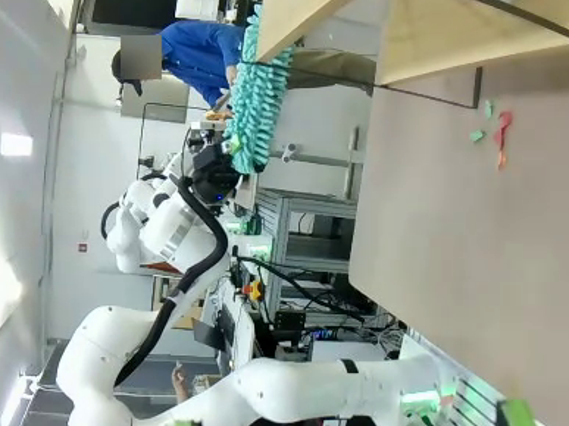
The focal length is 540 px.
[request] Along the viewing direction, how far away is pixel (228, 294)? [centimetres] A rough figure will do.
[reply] Looking through the camera, pixel (228, 294) is about 301 cm away.
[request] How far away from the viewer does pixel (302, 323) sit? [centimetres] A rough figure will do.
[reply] Pixel (302, 323) has a depth from the camera of 250 cm.
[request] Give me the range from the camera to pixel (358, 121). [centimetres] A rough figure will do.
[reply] The z-distance from the camera to pixel (358, 121) is 329 cm.
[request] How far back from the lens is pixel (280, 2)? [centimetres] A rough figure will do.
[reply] In camera coordinates, pixel (280, 2) has a depth of 55 cm.
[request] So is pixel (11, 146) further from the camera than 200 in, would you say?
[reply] no
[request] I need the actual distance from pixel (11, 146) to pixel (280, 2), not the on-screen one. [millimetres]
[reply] Pixel (11, 146) and pixel (280, 2) are 4214 mm apart.
